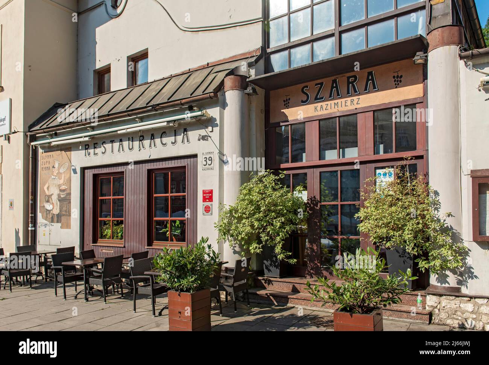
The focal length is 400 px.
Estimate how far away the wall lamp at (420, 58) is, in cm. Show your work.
Endpoints: (412, 59), (427, 59)
Actual span ≈ 24.6 cm
Span in pixels = 427 - 412 = 15 px
Distance from the camera = focal length · actual span / span in pixels = 400 · 24.6 / 15 = 656.0 cm
